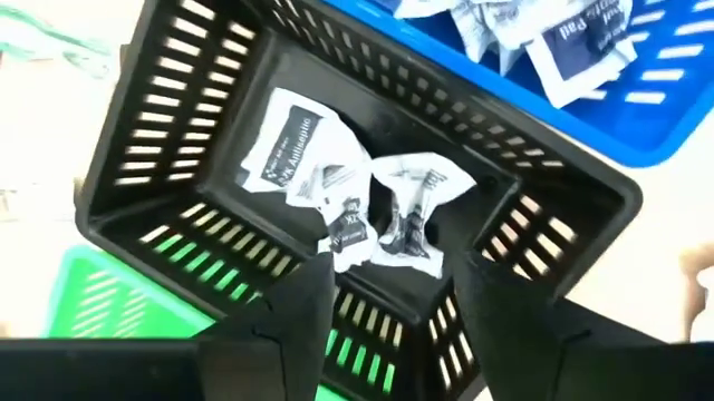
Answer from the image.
To reach the black bin at column 167, row 123 from the image centre, should the gripper move away from or towards the image's left edge?
towards
Would you need to add to the blue bin at column 625, row 106's x-coordinate to reach the centre's x?
no
